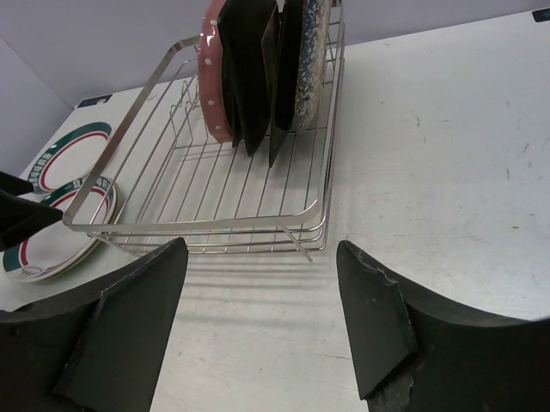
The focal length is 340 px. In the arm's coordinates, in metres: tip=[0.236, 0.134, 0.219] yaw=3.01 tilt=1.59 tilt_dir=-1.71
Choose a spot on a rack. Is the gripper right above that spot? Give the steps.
Rack: at (193, 188)
Where the gripper would land: (347, 370)
Error right in the picture ≈ -0.197 m
Error up in the picture ≈ 0.277 m
Picture right, in the arm's axes = (cos(yaw), sin(yaw)) = (cos(3.01), sin(3.01)) = (-0.991, 0.131)
Picture up, in the arm's axes = (-sin(yaw), cos(yaw)) = (-0.131, -0.991)
Move = error right × picture right + error up × picture up = -0.197 × (-0.991, 0.131) + 0.277 × (-0.131, -0.991) = (0.159, -0.300) m
New position = tip + move = (0.236, 0.134) + (0.159, -0.300) = (0.395, -0.166) m
Distance to move = √(0.159² + (-0.300)²) = 0.340 m
Lined up (within 0.02 m)? 0.340 ≥ 0.02, so no
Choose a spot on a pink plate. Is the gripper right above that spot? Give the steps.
Pink plate: at (210, 94)
Where the gripper would land: (347, 370)
Error right in the picture ≈ -0.102 m
Error up in the picture ≈ 0.289 m
Picture right, in the arm's axes = (cos(yaw), sin(yaw)) = (cos(3.01), sin(3.01)) = (-0.991, 0.131)
Picture up, in the arm's axes = (-sin(yaw), cos(yaw)) = (-0.131, -0.991)
Move = error right × picture right + error up × picture up = -0.102 × (-0.991, 0.131) + 0.289 × (-0.131, -0.991) = (0.063, -0.300) m
New position = tip + move = (0.236, 0.134) + (0.063, -0.300) = (0.299, -0.166) m
Distance to move = √(0.063² + (-0.300)²) = 0.307 m
Lined up (within 0.02 m)? 0.307 ≥ 0.02, so no
